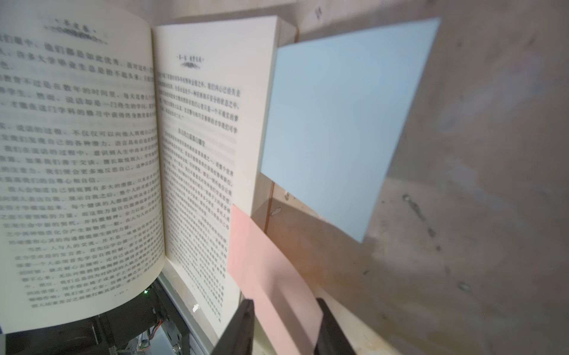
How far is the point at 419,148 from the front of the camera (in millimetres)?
64

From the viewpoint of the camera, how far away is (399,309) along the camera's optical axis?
0.08 m

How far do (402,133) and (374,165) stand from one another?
0.50 inches

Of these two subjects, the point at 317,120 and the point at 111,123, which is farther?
the point at 111,123

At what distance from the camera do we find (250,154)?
9.8 centimetres

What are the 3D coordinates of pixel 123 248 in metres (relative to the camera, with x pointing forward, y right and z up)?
(0.155, -0.124, -0.045)

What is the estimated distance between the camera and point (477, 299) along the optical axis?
63mm

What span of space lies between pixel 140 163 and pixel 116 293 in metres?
0.10

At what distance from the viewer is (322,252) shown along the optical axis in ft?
0.32

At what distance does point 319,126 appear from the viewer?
7.6cm

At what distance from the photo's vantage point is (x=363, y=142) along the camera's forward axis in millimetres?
70

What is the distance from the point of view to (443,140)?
0.199 feet

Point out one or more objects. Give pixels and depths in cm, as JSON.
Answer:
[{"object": "pink sticky note", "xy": [265, 270], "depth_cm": 10.2}]

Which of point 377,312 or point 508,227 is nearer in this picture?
point 508,227

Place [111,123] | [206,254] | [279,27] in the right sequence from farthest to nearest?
[206,254] > [111,123] > [279,27]

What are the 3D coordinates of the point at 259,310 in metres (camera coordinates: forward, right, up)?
(0.108, -0.012, -0.063)

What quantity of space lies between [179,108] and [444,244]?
0.15 metres

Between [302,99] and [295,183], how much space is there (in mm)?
33
